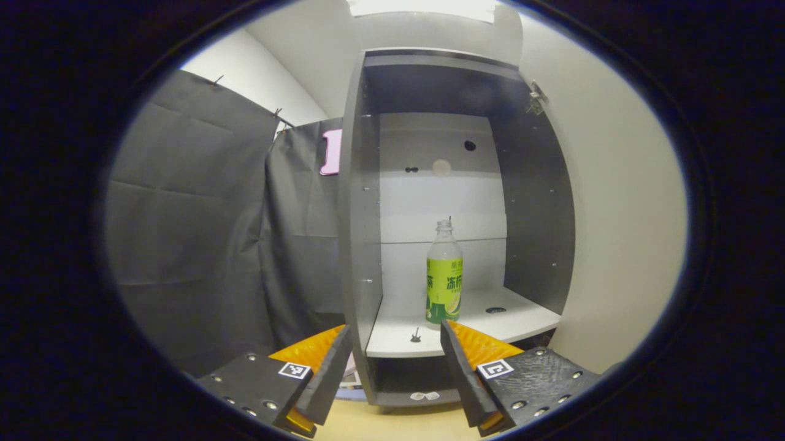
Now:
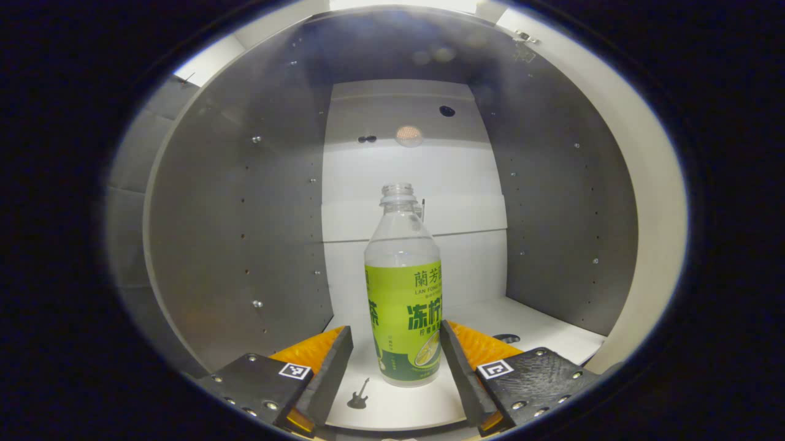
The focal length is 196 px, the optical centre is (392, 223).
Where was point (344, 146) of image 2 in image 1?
[395, 174]
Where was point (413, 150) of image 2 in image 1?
[444, 179]
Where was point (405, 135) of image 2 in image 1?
[439, 168]
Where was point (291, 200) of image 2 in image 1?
[372, 219]
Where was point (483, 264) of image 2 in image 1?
[488, 262]
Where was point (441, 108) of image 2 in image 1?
[466, 142]
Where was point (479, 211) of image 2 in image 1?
[489, 225]
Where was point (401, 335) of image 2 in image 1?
[442, 292]
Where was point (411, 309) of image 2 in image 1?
[448, 278]
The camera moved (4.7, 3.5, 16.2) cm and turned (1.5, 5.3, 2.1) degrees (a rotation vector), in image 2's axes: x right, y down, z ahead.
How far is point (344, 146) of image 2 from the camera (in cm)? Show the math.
In image 1: (395, 174)
Lens distortion: too large to triangulate
Estimated depth ≈ 34.5 cm
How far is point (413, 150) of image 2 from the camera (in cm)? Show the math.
In image 1: (444, 179)
Lens distortion: too large to triangulate
Estimated depth ≈ 34.8 cm
